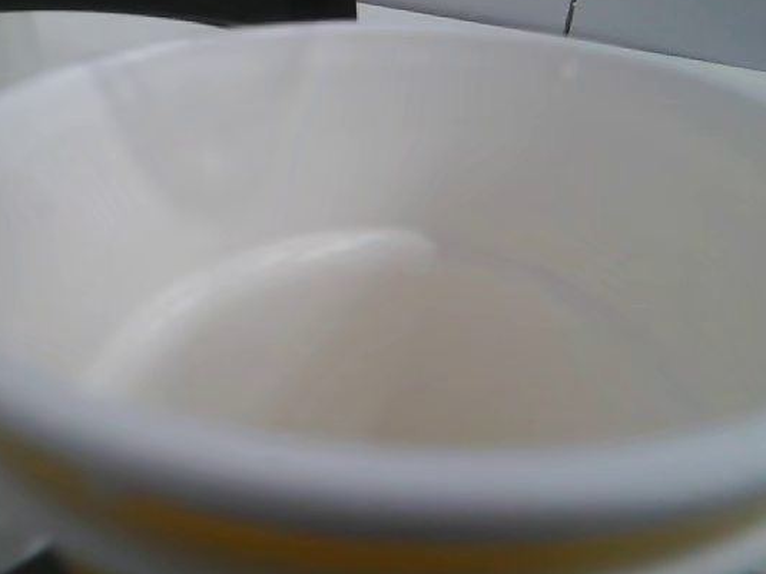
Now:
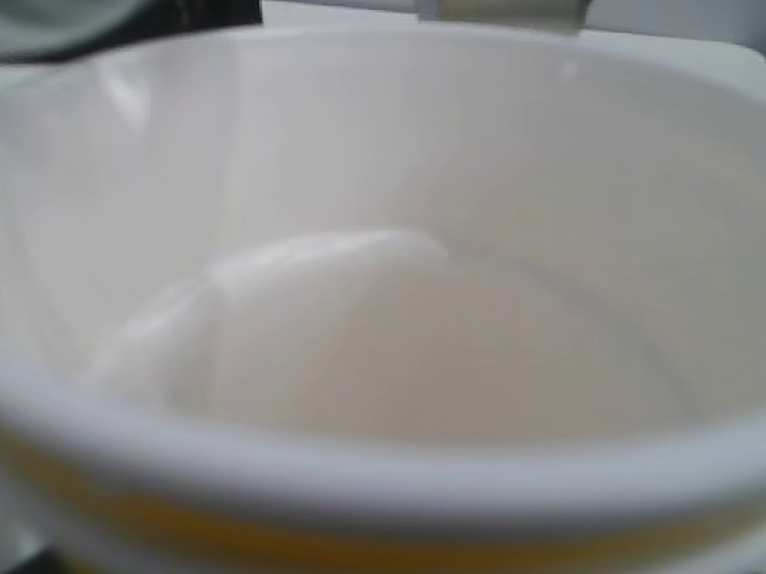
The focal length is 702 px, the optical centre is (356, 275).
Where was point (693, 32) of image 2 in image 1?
[752, 60]
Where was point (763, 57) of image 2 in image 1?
out of view
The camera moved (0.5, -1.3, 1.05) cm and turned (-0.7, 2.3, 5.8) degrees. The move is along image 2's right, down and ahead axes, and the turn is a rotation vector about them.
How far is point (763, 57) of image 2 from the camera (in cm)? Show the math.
Match in image 1: out of view, so can't triangulate
Estimated depth ≈ 50.0 cm
